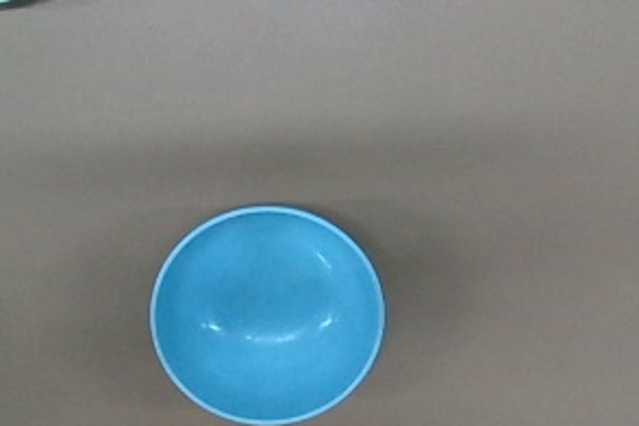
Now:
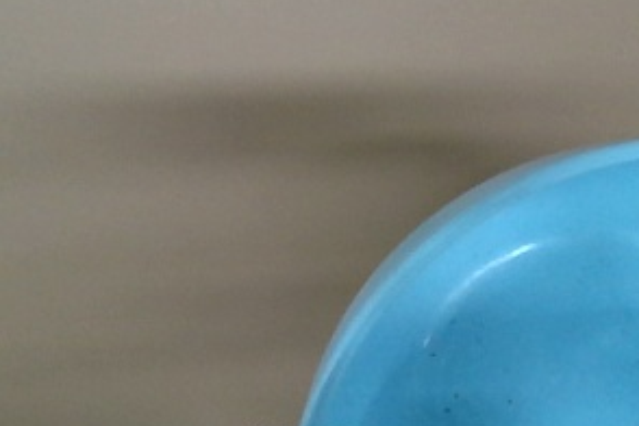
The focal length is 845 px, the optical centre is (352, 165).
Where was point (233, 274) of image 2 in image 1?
[564, 316]
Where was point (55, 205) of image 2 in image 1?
[465, 275]
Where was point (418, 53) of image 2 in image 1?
out of view
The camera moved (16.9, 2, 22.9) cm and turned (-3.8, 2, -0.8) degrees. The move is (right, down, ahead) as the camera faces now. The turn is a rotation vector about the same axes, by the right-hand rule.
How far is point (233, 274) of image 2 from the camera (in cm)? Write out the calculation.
In image 1: (564, 316)
Lens distortion: small
With the camera's turn undone = (564, 316) rotated by (3.8, -2, 0.8) degrees = (529, 260)
Shift in x = 529 - 233 = 296 px
Pixels from centre = 529 - 352 = 177 px
Depth = (focal length × move right - pixels from centre × move ahead) / shift = (845 × 16.9 - 177 × 22.9) / 296 = (14280.5 - 4053.3) / 296 = 10227.2 / 296 = 34.6 cm
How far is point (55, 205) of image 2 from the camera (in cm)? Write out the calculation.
In image 1: (465, 275)
Lens distortion: small
With the camera's turn undone = (465, 275) rotated by (3.8, -2, 0.8) degrees = (433, 219)
Shift in x = 433 - 55 = 378 px
Pixels from centre = 433 - 352 = 81 px
Depth = (focal length × move right - pixels from centre × move ahead) / shift = (845 × 16.9 - 81 × 22.9) / 378 = (14280.5 - 1854.9) / 378 = 12425.6 / 378 = 32.9 cm
